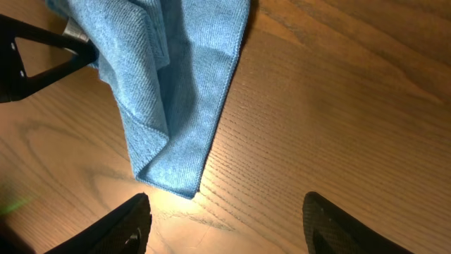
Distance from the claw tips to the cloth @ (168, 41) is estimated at 6.8 inches.
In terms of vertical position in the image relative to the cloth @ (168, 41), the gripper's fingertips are further down.
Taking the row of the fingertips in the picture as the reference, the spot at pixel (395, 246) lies below it.
